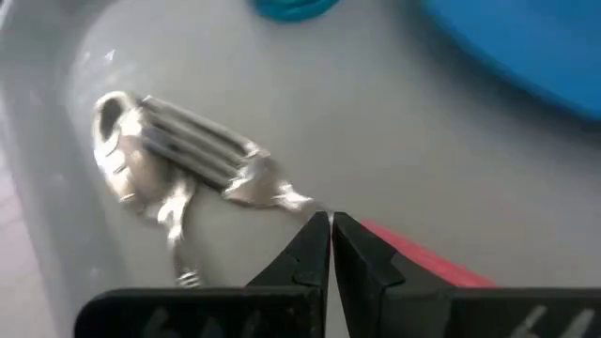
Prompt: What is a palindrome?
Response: A palindrome is a word or phrase that reads the same forwards and backwards.

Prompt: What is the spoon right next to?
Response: The fork's tines

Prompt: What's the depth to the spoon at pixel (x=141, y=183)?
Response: 0.135 m

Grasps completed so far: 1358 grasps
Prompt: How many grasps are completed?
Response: So far, 1358 grasps have been completed.

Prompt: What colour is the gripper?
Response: Black

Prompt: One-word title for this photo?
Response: Cutlery

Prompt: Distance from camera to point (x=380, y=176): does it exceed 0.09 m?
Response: Yes

